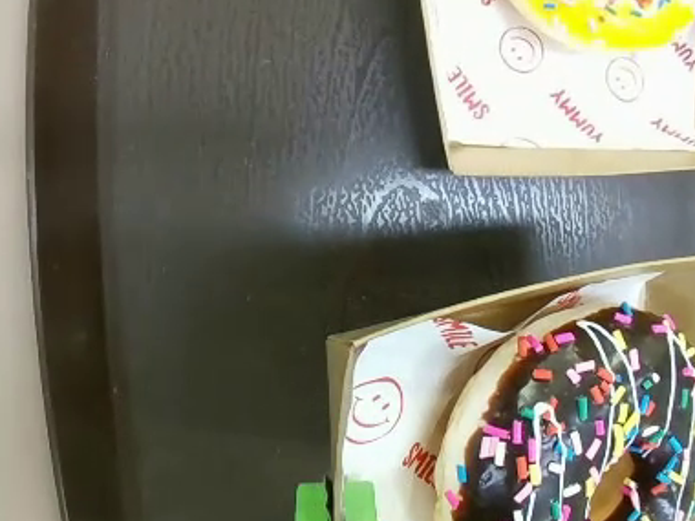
Question: Camera distance of the spot at pixel (337, 220)? Answer in a sentence.
Answer: Relative to the camera, the spot at pixel (337, 220) sits at a depth of 24.4 centimeters.

Question: In this picture, how far from the camera is the spot at pixel (417, 196)? Answer in a sentence.
Answer: The range from the camera to the spot at pixel (417, 196) is 24.6 centimeters.

Question: Need to know the nearer one: the spot at pixel (44, 245) or the spot at pixel (392, 278). Answer in a sentence.
Answer: Of the two, the spot at pixel (44, 245) and the spot at pixel (392, 278), the one nearest the camera is the spot at pixel (44, 245).

Question: Is it the spot at pixel (379, 412) or the spot at pixel (110, 172) that's closer to the camera? Answer in a sentence.
Answer: Of the two, the spot at pixel (379, 412) and the spot at pixel (110, 172), the one nearest the camera is the spot at pixel (379, 412).

Question: What's the spatial distance between the spot at pixel (392, 278) and the spot at pixel (44, 245)? Answer in a sentence.
Answer: Measured point to point, the spot at pixel (392, 278) and the spot at pixel (44, 245) are 12.8 centimeters apart.

Question: Can you estimate how far the spot at pixel (141, 361) is from the spot at pixel (110, 172)? Answer in a sentence.
Answer: Between the spot at pixel (110, 172) and the spot at pixel (141, 361), the distance is 7.3 centimeters.

Question: What distance separates the spot at pixel (141, 361) from the camera? Answer in a sentence.
Answer: The distance from the camera to the spot at pixel (141, 361) is 24.5 centimeters.

Question: Now find how far the spot at pixel (379, 412) is from the spot at pixel (337, 220). Answer in a sentence.
Answer: Measured point to point, the spot at pixel (337, 220) and the spot at pixel (379, 412) are 10.6 centimeters apart.

